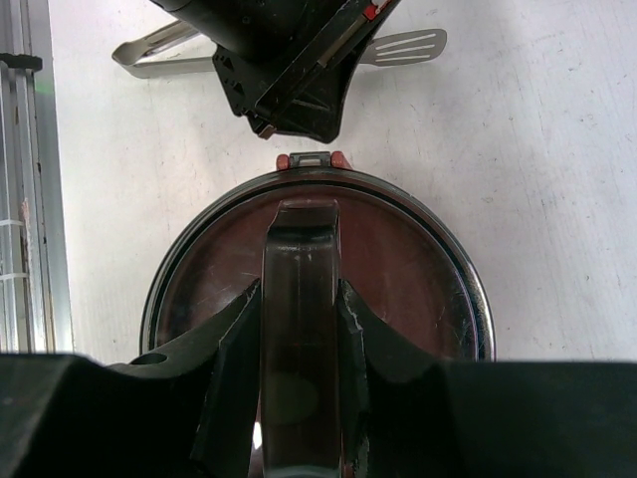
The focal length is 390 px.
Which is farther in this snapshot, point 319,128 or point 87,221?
point 87,221

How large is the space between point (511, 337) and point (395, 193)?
0.19 m

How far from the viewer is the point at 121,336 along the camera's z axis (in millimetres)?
316

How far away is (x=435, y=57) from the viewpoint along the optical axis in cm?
31.9

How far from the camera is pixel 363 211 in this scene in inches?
6.25

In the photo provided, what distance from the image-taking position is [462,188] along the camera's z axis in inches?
11.99

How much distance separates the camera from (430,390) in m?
0.03

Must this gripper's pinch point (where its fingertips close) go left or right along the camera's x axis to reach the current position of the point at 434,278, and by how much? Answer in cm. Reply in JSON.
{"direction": "right", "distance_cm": 5.2}

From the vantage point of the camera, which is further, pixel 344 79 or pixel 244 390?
pixel 344 79

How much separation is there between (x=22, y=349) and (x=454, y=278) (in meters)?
0.36

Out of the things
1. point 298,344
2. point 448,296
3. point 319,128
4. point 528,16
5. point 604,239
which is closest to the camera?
point 298,344

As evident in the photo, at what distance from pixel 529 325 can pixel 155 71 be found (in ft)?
1.21

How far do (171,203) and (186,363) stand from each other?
28.0cm

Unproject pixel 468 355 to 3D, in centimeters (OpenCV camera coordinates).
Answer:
(5.8, 4.2, 15.0)

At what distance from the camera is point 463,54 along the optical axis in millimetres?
318

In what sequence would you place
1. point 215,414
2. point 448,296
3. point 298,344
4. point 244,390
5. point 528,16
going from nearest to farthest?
point 215,414 → point 244,390 → point 298,344 → point 448,296 → point 528,16

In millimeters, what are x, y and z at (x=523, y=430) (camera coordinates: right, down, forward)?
(16, 14, 29)

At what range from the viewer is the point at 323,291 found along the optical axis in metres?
0.12

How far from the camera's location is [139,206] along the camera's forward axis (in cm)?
32.9

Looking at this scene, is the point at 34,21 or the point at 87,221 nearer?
the point at 87,221

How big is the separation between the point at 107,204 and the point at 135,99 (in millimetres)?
97

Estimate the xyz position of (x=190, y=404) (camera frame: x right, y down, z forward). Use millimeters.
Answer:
(-18, 22, 54)

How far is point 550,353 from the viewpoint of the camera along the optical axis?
0.929 ft

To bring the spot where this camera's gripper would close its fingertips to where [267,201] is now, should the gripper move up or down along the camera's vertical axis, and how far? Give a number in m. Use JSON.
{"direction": "up", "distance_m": 0.034}

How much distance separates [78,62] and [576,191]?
441mm

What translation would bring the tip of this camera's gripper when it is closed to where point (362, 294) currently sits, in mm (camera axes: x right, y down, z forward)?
(24, 3, 8)

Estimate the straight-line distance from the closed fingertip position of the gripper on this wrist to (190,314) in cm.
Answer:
5.0
